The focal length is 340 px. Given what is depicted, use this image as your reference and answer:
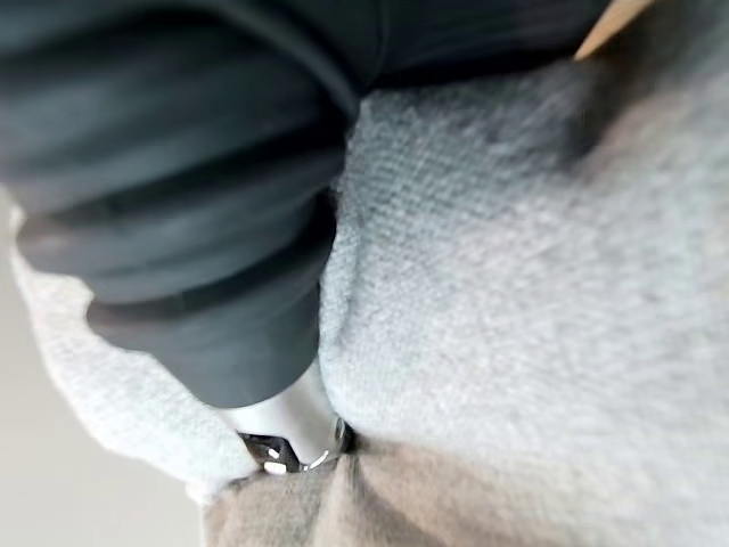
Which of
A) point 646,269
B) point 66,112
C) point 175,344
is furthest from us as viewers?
point 646,269

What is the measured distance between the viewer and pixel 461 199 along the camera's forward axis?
66 mm

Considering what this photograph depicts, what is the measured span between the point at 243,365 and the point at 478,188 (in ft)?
0.187

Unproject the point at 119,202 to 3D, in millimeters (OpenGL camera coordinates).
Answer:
(-31, 11, -45)

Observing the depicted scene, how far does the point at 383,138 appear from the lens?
68 millimetres

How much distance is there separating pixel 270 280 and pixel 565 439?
0.072 meters

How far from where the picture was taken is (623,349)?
91 millimetres

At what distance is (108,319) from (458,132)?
2.74 inches

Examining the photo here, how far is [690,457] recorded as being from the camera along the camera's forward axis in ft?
0.198

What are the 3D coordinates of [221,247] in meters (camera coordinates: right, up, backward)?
(-0.020, 0.006, -0.051)

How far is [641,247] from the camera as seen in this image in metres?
0.089

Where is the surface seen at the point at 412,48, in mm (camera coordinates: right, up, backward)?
(9, 38, -54)

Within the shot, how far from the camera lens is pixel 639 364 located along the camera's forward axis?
87mm

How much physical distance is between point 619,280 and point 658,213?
24 millimetres

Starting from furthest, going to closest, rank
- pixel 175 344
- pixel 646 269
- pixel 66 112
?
pixel 646 269 > pixel 175 344 > pixel 66 112

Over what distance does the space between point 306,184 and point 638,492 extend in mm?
87

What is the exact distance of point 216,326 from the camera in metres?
0.060

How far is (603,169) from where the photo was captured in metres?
0.055

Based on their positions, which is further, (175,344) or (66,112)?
(175,344)

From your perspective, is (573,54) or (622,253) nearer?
(573,54)

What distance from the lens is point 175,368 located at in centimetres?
6.8

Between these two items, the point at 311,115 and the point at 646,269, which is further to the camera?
the point at 646,269

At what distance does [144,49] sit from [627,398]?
11.4 cm
